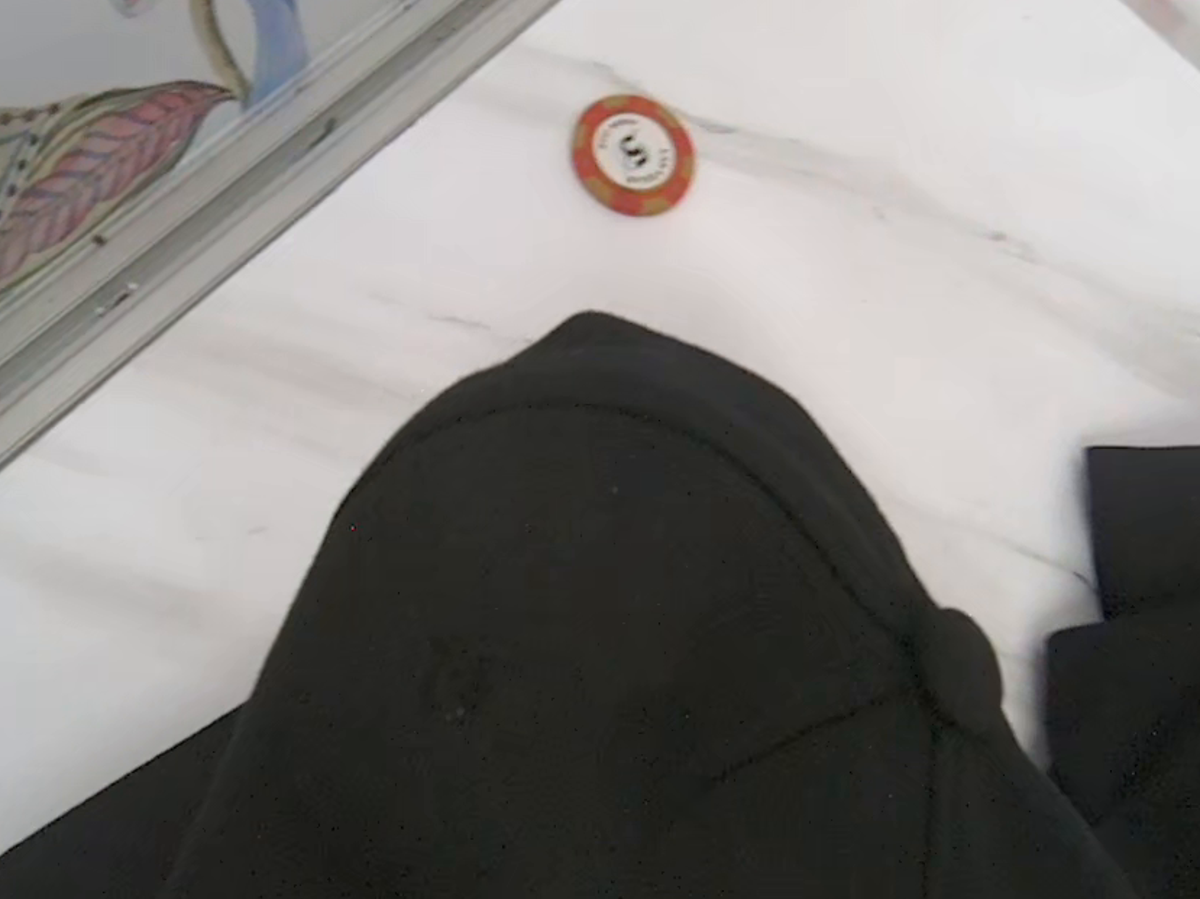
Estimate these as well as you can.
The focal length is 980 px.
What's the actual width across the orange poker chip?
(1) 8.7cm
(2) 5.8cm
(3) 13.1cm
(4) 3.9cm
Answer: (4)
